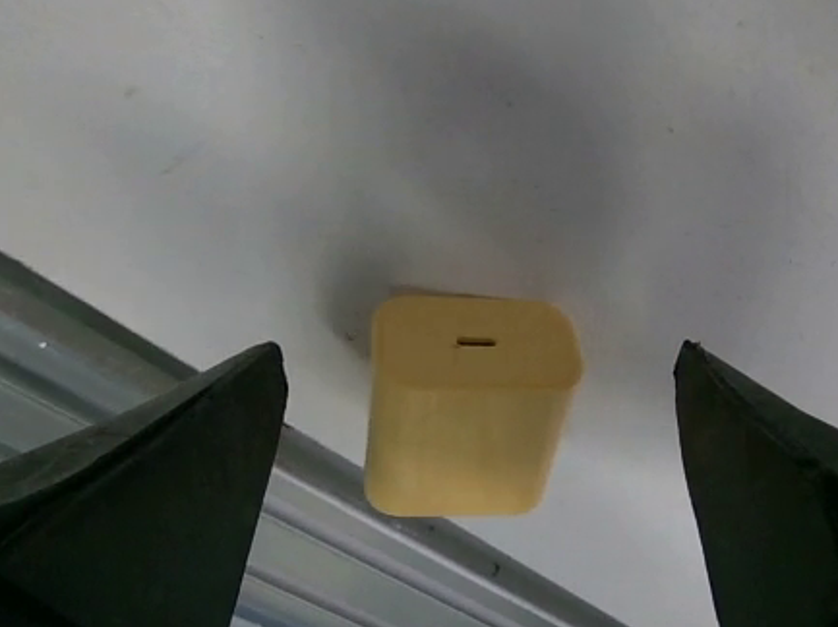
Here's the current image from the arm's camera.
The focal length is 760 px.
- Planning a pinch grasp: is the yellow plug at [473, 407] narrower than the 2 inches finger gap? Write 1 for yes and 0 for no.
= 1
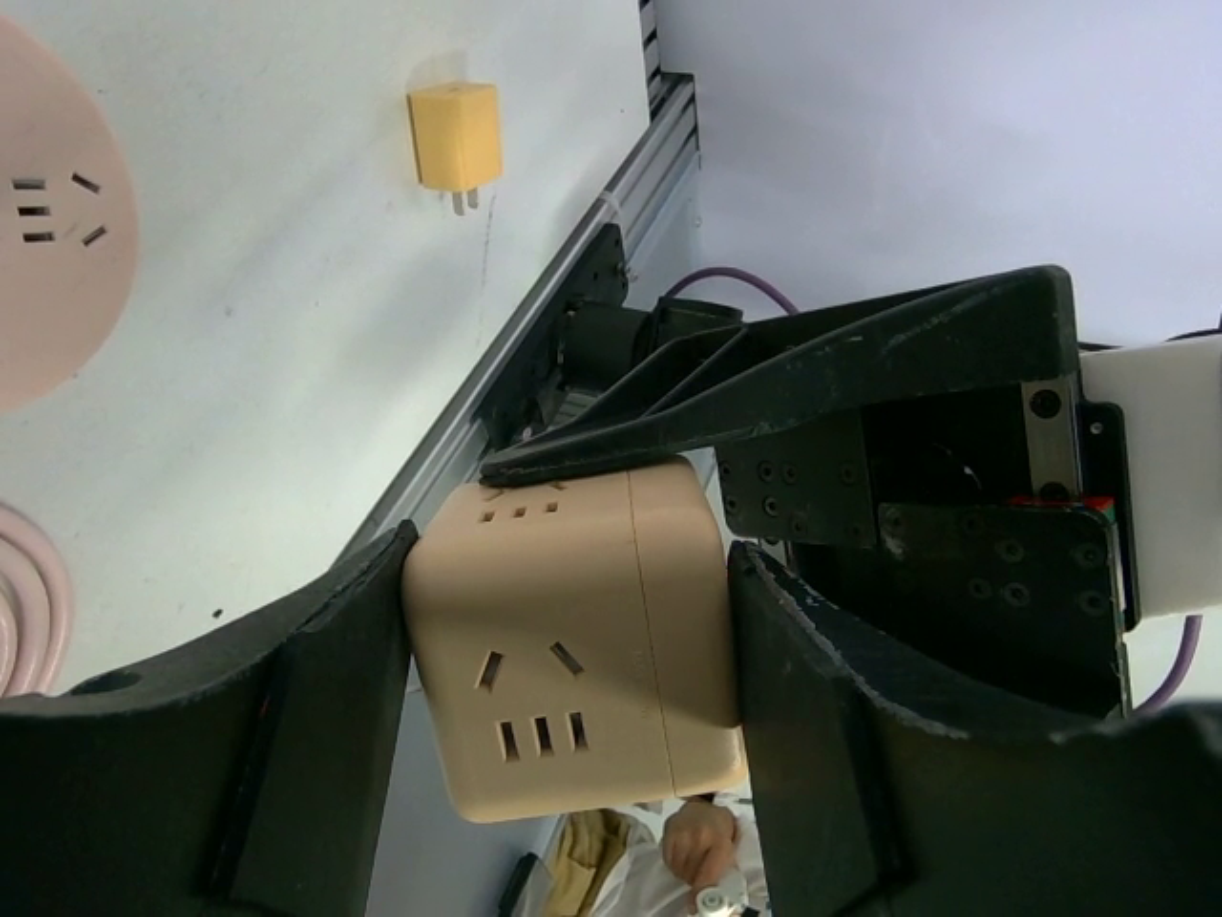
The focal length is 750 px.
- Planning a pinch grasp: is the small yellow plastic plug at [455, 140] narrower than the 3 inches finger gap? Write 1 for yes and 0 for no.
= 1
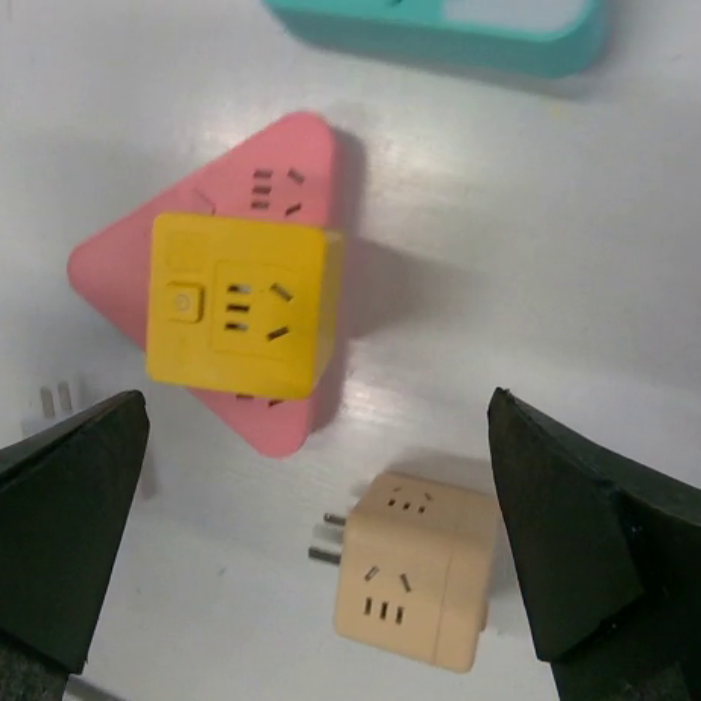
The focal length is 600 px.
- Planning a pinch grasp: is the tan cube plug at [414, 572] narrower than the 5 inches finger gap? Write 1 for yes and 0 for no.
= 1
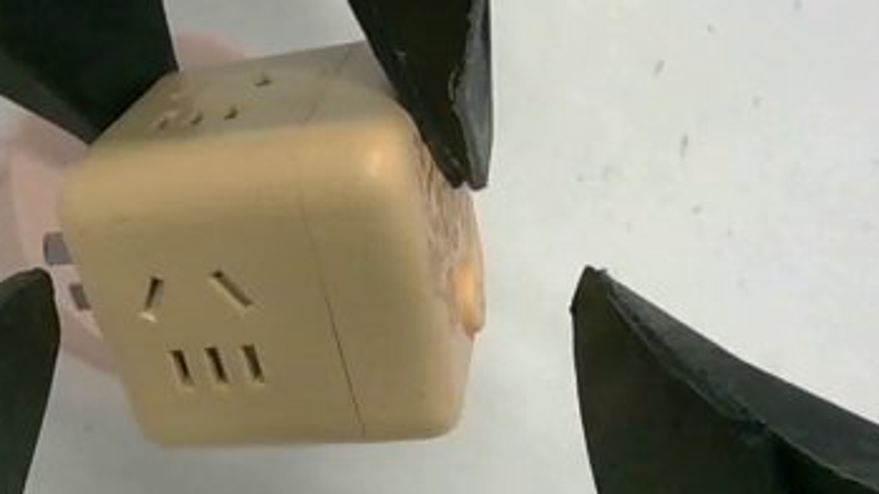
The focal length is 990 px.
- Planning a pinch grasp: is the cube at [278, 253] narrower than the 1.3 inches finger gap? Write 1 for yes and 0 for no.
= 0
